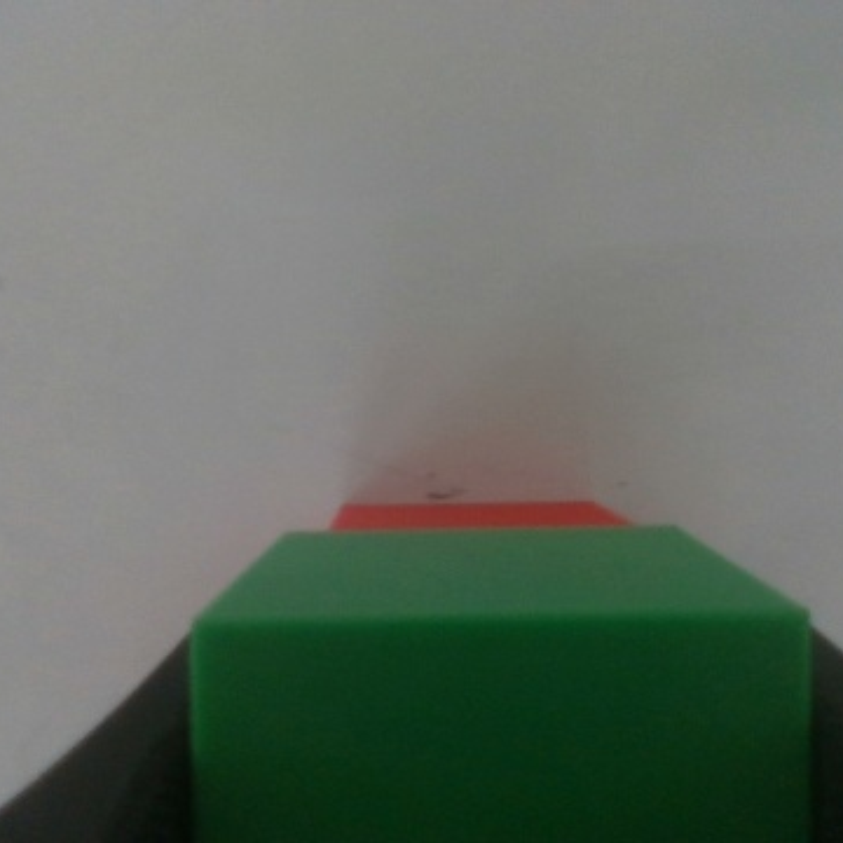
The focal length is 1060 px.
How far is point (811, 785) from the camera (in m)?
0.091
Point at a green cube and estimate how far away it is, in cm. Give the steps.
Position in the image: (471, 687)
Endpoints: (193, 684), (809, 684)
Size in the image = 809 - 193 = 616 px
Real size ≈ 5.3 cm
Depth = focal length * real size / size in the image = 1060 * 5.3 / 616 = 9.1 cm
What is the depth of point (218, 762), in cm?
8.9
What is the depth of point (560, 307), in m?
0.198
